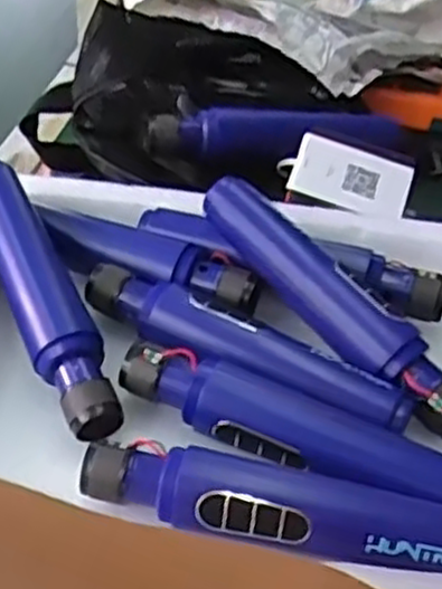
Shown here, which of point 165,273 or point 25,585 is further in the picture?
point 165,273

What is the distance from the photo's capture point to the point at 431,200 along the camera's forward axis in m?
0.67

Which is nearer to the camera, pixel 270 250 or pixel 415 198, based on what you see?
pixel 270 250

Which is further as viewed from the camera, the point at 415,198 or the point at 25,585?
the point at 415,198

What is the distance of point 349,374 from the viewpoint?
432 mm

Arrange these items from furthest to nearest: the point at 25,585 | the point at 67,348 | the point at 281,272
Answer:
the point at 281,272 → the point at 67,348 → the point at 25,585

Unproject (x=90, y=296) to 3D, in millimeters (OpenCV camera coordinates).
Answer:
(-76, 1, 477)

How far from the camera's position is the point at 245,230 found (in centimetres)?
48.0

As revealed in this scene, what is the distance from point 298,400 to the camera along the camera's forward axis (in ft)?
1.34

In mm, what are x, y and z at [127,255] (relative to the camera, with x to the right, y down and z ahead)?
(-57, -23, 499)

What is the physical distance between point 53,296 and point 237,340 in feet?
0.33

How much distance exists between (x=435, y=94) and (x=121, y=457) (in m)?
0.47

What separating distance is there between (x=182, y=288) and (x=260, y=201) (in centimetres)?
6.9

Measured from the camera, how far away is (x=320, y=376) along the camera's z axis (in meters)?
0.43

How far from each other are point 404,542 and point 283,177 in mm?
351

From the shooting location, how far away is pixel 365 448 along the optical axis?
394mm

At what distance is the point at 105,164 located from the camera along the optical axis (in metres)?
0.60

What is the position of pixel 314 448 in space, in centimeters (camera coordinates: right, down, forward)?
(4.6, 7.5, 39.7)

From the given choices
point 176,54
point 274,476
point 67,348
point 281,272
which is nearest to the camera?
point 274,476

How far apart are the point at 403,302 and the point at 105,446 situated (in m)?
0.21

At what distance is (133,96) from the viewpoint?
0.67m

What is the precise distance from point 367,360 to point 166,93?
32.1 cm

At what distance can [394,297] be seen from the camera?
1.649 ft
